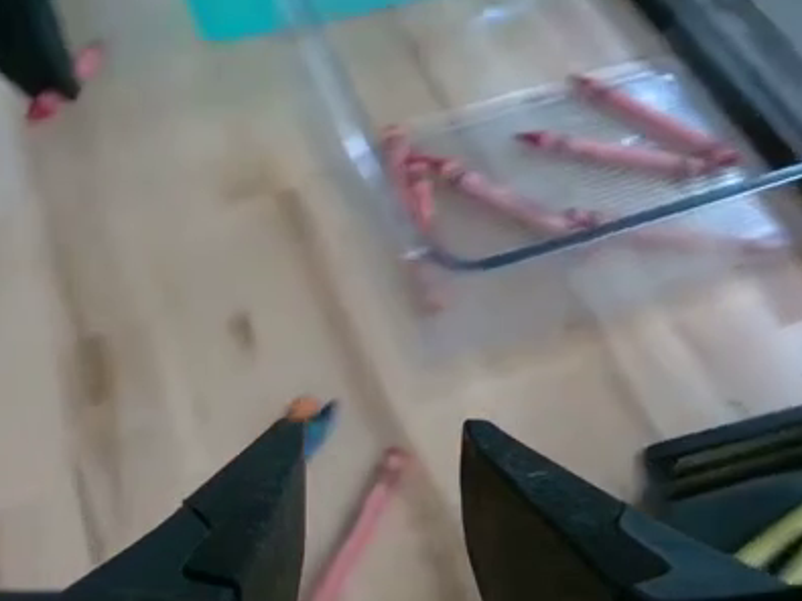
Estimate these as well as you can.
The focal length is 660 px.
### How far are you from the red crayon at (669, 128)? Measure from the fingertips. Answer in cm. A rough figure will do. Return JSON.
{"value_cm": 30}

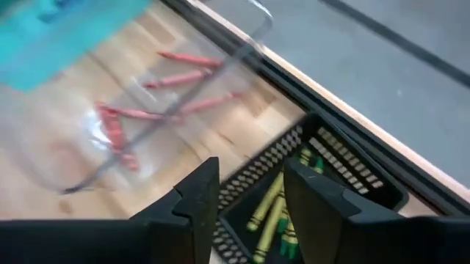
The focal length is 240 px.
### How far are you from the black basket at (349, 166)? Measure from the fingertips. Answer in cm. A rough figure will do. Return JSON.
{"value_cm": 16}

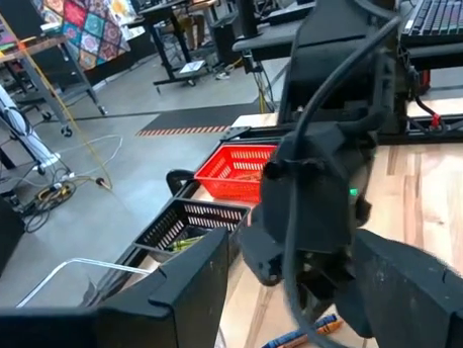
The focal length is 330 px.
### How far are you from the orange crayon at (332, 327)? Measure from the fingertips. Answer in cm. A rough figure will do. Return JSON.
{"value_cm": 30}

